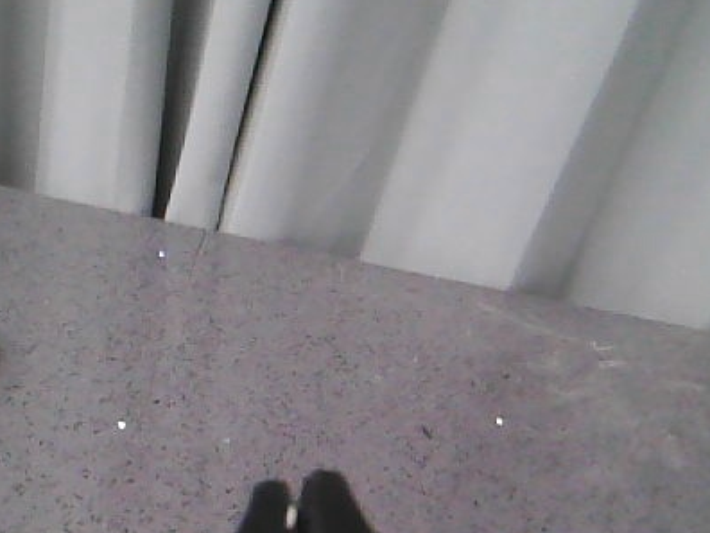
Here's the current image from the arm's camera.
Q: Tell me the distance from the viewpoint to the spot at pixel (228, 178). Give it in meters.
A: 0.676 m
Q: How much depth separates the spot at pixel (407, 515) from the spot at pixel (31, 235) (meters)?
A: 0.145 m
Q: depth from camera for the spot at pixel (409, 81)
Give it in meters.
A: 0.660 m
